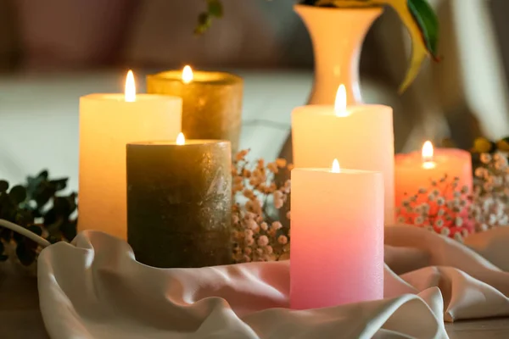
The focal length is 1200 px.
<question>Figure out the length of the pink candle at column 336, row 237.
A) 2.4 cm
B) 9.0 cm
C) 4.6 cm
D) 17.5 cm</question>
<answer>B) 9.0 cm</answer>
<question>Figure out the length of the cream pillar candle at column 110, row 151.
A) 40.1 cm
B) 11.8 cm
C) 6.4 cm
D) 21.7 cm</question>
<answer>B) 11.8 cm</answer>
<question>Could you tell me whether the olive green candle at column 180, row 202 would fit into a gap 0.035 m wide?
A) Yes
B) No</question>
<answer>B) No</answer>
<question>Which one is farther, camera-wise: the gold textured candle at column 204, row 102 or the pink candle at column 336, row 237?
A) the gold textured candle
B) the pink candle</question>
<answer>A) the gold textured candle</answer>
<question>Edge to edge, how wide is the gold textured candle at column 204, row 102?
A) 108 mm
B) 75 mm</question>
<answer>B) 75 mm</answer>
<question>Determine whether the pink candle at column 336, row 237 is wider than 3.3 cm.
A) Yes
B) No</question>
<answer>A) Yes</answer>
